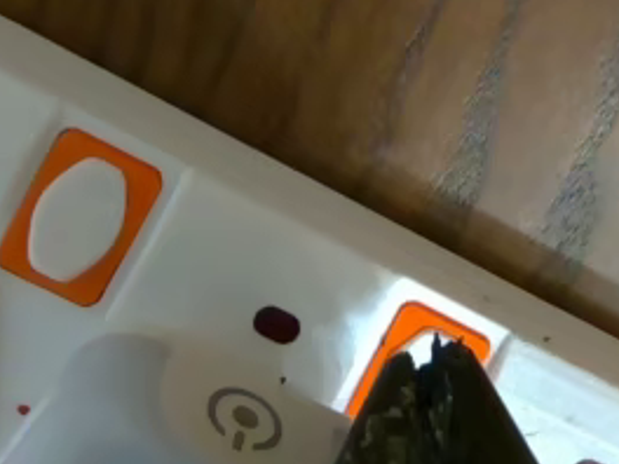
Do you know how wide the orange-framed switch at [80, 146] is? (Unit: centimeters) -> 1.6 cm or so.
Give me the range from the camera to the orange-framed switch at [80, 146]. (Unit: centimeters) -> Around 10.7 cm.
